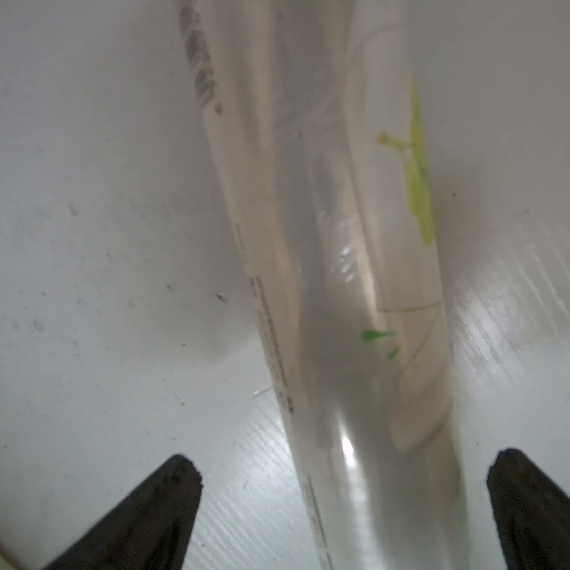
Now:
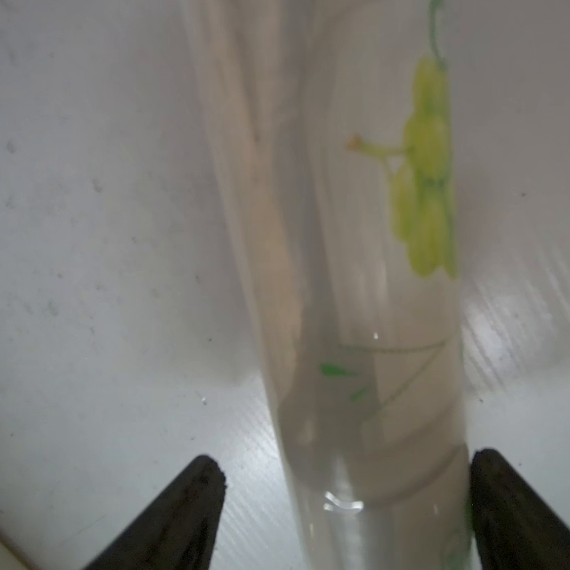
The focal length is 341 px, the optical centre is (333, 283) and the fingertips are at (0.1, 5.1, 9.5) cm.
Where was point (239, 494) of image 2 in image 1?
[220, 490]
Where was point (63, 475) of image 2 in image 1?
[55, 483]
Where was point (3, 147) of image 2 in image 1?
out of view
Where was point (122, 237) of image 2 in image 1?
[98, 255]
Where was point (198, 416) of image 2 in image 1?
[178, 417]
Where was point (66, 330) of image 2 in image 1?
[51, 344]
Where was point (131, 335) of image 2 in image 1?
[111, 345]
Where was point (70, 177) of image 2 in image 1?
[49, 203]
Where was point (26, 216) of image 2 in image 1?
[10, 241]
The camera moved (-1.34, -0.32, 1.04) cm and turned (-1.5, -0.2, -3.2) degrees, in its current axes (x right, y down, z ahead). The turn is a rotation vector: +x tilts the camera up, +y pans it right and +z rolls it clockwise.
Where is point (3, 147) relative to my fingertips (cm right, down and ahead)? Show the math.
Match in image 1: out of view, so can't triangulate
Depth by eye ≈ 10.0 cm
Right of the camera ≈ -9.7 cm
Down from the camera ≈ -3.7 cm
Offset = (right, down, depth) − fingertips = (-9.7, -3.7, 10.0) − (0.1, 5.1, 9.5) = (-9.8, -8.8, 0.5) cm
Between the fingers? no
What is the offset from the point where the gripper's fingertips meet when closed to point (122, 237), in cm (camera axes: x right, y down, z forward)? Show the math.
Match in image 1: (98, 255)
Lens distortion: small
With the camera's turn undone = (98, 255) rotated by (1.5, 0.2, 3.2) degrees = (101, 233)
Parallax in x = 101 − 122 = -21 px
Pixels from centre = 101 − 333 = -232 px
Depth = (focal length × move right − pixels from centre × move ahead) ÷ parallax = (341 × (-1.34) − (-232) × 1.04) ÷ (-21) = (-456.94 − (-241.28)) ÷ (-21) = -215.66 ÷ (-21) = 10.3 cm
Right of the camera = (x − centre x) × depth ÷ focal length = (122 − 333) × 10.3 ÷ 341 = -6.4 cm
Down from the camera = (y − centre y) × depth ÷ focal length = (237 − 283) × 10.3 ÷ 341 = -1.4 cm
Offset = (right, down, depth) − fingertips = (-6.4, -1.4, 10.3) − (0.1, 5.1, 9.5) = (-6.5, -6.5, 0.8) cm
Between the fingers? no
